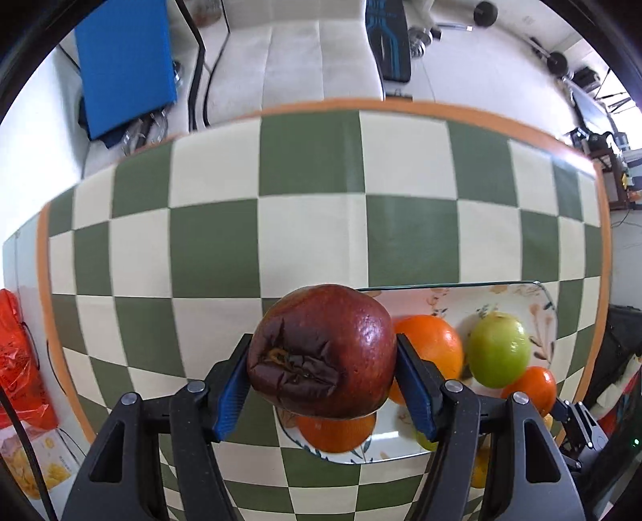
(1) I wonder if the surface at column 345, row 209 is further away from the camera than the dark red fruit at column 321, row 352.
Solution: yes
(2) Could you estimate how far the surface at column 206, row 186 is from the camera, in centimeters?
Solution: That's 17.1 cm.
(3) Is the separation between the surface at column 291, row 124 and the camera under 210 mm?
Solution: yes
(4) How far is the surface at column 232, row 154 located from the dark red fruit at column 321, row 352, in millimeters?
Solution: 166 mm
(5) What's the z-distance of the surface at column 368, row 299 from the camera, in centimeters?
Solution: I'd say 9.8 cm.
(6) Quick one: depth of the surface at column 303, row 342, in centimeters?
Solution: Around 8.3 cm.
